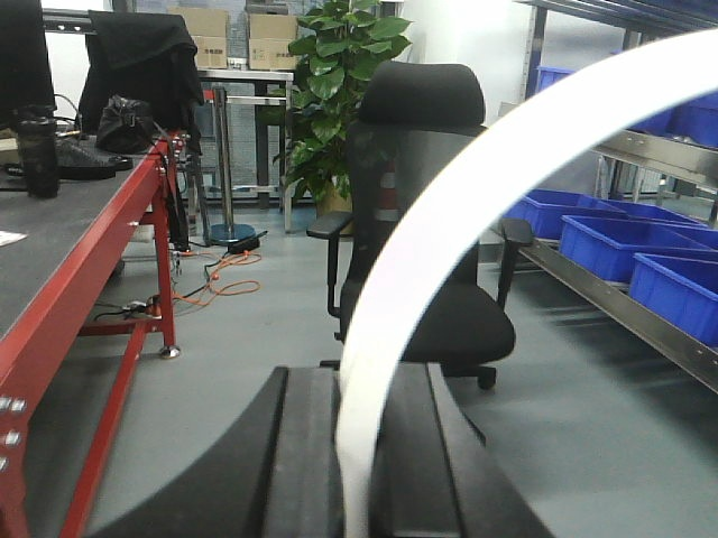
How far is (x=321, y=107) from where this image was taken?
9.894ft

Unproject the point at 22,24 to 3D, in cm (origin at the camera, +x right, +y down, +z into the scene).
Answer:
(-78.1, -54.0, 136.1)

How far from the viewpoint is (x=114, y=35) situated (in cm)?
207.6

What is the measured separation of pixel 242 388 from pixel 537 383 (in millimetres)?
1088

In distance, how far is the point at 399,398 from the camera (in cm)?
9.2

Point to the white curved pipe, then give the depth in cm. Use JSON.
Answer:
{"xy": [449, 191], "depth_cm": 8.6}

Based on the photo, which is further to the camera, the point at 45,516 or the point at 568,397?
the point at 568,397

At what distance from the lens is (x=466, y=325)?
160.9cm

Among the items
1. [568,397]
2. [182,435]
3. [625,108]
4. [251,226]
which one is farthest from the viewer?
[251,226]

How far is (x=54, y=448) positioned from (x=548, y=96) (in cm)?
189.0

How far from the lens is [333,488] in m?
0.077

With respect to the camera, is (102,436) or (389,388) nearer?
(389,388)

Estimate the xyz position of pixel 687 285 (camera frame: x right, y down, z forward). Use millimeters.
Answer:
(1054, 123, 1717)

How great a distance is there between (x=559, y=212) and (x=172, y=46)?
69.63 inches

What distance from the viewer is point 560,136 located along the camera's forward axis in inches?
3.15

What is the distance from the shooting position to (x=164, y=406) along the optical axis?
1.845m

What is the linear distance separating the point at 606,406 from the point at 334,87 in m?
1.892

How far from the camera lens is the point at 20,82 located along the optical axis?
135.1 cm
